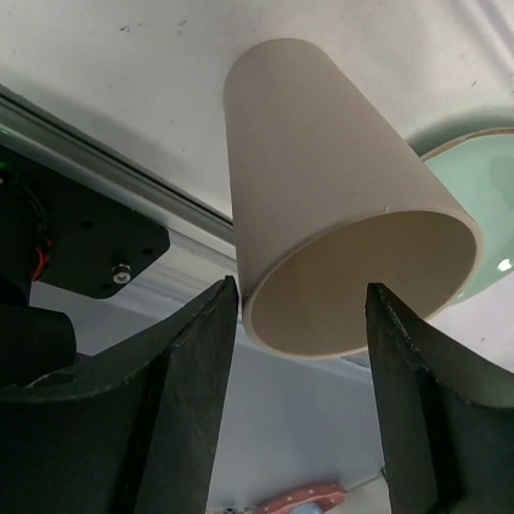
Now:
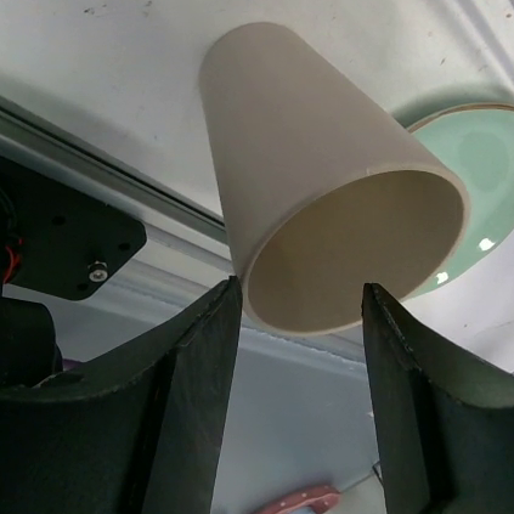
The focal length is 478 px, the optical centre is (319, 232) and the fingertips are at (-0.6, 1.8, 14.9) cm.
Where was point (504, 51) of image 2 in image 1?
out of view
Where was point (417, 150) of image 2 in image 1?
[435, 189]
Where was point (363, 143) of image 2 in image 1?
[382, 179]
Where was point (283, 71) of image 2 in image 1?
[309, 98]
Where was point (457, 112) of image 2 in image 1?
[485, 136]
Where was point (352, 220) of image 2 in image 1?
[369, 247]
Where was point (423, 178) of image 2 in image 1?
[438, 218]
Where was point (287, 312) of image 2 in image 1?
[298, 336]
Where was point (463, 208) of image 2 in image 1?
[476, 248]
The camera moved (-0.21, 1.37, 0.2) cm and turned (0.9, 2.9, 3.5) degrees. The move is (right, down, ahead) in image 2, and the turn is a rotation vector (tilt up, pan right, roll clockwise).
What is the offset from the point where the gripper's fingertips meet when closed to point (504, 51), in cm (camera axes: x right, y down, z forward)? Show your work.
Match in image 1: out of view, so can't triangulate
Depth ~ 29.3 cm
Right of the camera ~ 11.5 cm
Down from the camera ~ -11.2 cm
From the fingertips = (right, down, depth) - fingertips = (11.5, -11.2, 29.3) - (-0.6, 1.8, 14.9) = (12.1, -13.0, 14.4) cm
Would closing now pinch that exact spot? no
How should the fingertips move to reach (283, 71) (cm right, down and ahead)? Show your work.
Match in image 1: (309, 98)
Lens distortion: small
Without the rotation = (309, 98) rotated by (-0.9, -2.9, -3.5) degrees = (277, 107)
Shift in y = 107 - 71 = 36 px
Pixels from centre = 107 - 232 = -125 px
Depth = (focal length * move down - pixels from centre * move ahead) / shift = (478 * 1.37 - (-125) * 0.2) / 36 = (654.86 - (-25)) / 36 = 679.86 / 36 = 18.9 cm
Right of the camera = (x - centre x) * depth / focal length = (283 - 319) * 18.9 / 478 = -1.4 cm
Down from the camera = (y - centre y) * depth / focal length = (71 - 232) * 18.9 / 478 = -6.4 cm
From the fingertips = (right, down, depth) - fingertips = (-1.4, -6.4, 18.9) - (-0.6, 1.8, 14.9) = (-0.8, -8.2, 4.0) cm
Would closing now pinch that exact spot? no
